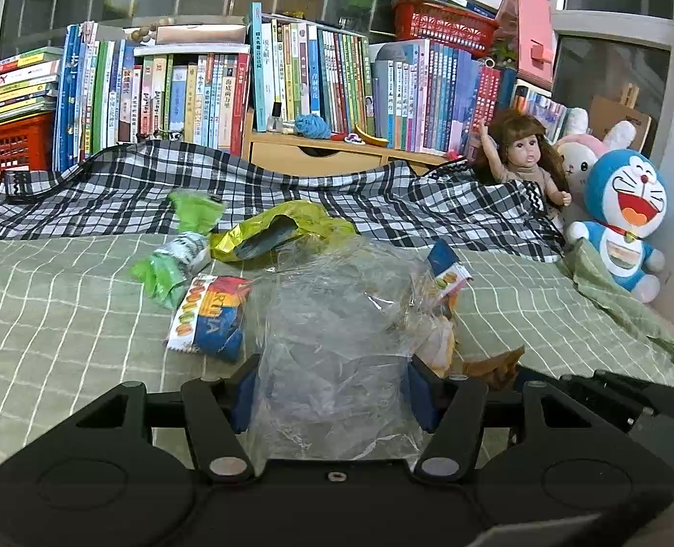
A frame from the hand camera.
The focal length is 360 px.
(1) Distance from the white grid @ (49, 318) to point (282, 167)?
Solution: Around 45.4 centimetres
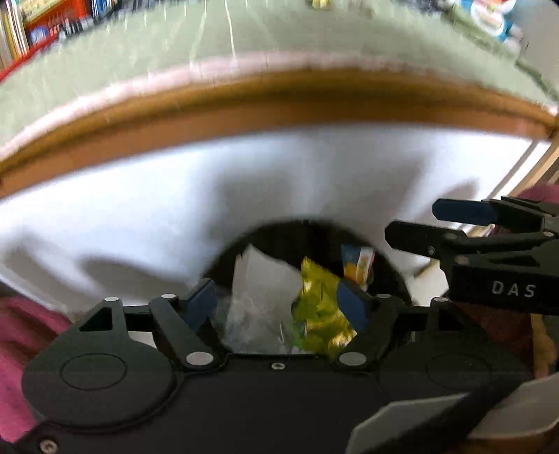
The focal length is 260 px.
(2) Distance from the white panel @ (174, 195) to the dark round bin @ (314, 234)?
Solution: Around 21.6 centimetres
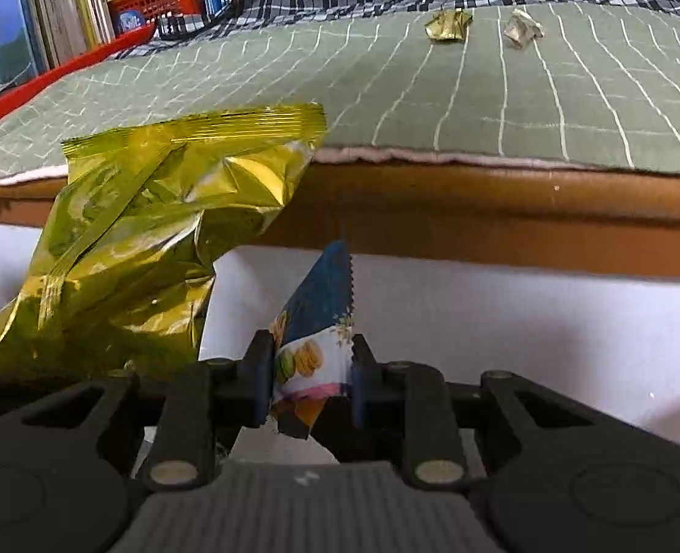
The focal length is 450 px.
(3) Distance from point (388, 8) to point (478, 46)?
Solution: Around 29.7 centimetres
